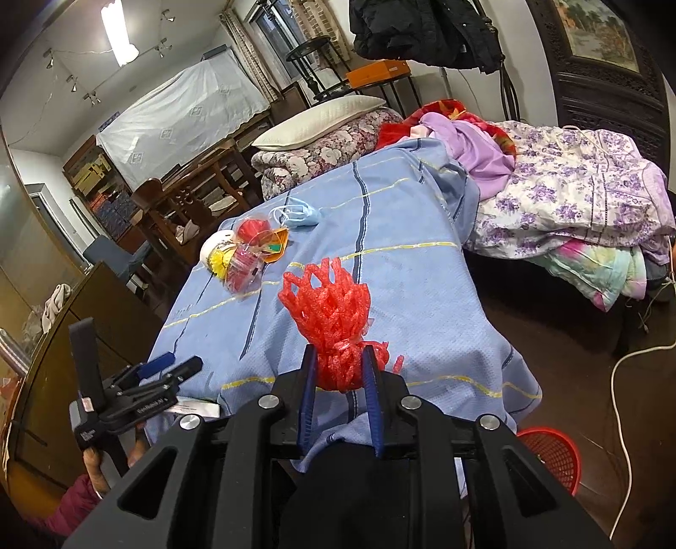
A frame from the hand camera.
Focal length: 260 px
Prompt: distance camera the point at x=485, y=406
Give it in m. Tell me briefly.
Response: The distance from the camera to the point at x=485, y=406 is 0.177 m.

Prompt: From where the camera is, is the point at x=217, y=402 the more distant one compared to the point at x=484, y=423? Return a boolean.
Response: True

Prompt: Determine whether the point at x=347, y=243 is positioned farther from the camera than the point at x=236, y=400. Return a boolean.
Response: True

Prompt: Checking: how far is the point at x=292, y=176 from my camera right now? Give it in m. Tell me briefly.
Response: The point at x=292, y=176 appears at a camera distance of 1.048 m.

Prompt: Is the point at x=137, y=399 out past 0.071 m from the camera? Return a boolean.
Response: True

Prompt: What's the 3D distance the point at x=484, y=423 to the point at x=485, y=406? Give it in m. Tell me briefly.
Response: distance from the point at x=484, y=423 to the point at x=485, y=406 is roughly 0.154 m

